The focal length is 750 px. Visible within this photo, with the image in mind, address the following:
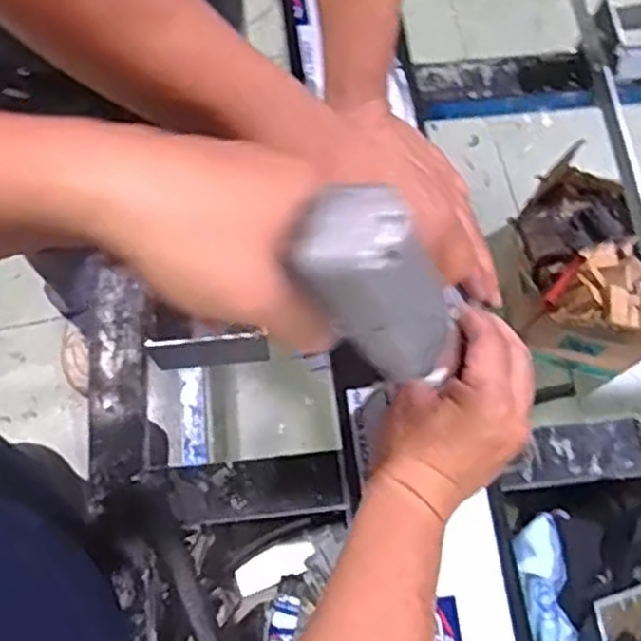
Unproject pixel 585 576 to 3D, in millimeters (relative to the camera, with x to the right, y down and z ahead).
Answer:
(200, 192, 591)

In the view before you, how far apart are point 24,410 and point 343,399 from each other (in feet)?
3.342

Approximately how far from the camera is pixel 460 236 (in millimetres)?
472

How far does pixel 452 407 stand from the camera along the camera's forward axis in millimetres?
463

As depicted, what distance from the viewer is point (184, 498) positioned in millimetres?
569

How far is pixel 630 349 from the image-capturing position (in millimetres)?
1359

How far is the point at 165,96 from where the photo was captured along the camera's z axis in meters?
0.376

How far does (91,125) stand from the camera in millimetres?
286

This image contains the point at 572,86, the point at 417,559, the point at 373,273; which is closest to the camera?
the point at 373,273

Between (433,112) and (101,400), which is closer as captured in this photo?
(101,400)

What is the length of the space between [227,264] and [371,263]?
56mm

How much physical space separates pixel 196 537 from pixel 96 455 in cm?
12.4

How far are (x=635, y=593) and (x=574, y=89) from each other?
1.404ft

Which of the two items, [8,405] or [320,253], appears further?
[8,405]

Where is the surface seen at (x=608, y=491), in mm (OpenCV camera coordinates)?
(235, 138, 632)

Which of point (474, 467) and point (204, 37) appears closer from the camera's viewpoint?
point (204, 37)

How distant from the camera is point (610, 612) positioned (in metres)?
0.589

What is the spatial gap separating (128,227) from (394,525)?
0.251 meters

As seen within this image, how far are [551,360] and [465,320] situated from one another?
1.027m

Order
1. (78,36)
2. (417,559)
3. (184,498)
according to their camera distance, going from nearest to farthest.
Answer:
(78,36)
(417,559)
(184,498)

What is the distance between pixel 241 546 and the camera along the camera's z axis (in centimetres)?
63.9

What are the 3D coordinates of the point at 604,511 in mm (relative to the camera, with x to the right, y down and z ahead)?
(226, 150, 618)

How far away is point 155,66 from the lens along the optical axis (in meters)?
0.363
